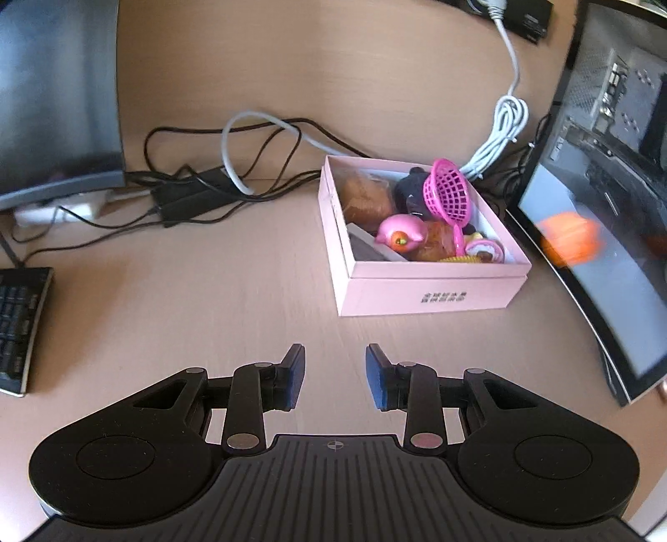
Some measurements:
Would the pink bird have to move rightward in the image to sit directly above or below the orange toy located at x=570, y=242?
yes

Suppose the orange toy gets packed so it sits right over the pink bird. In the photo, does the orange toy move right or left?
left

